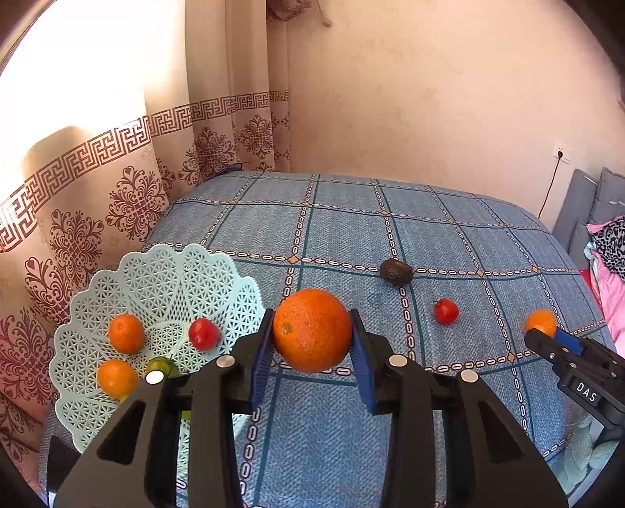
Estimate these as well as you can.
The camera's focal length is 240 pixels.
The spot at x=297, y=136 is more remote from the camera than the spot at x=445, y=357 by 31.9 inches.
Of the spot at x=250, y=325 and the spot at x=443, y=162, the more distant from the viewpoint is the spot at x=443, y=162.
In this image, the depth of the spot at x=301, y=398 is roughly 6.4 inches.
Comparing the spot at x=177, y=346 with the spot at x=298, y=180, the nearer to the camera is the spot at x=177, y=346.
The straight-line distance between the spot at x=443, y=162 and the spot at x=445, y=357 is 41.1 inches.
